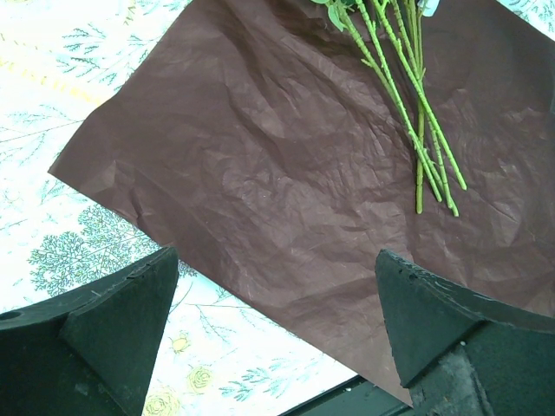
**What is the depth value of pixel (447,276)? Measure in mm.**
393 millimeters

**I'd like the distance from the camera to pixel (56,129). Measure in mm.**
303 millimeters

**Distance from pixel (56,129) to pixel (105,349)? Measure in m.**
0.29 meters

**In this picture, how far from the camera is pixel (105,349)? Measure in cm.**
9 centimeters

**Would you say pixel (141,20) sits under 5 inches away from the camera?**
No

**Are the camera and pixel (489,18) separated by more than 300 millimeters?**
Yes

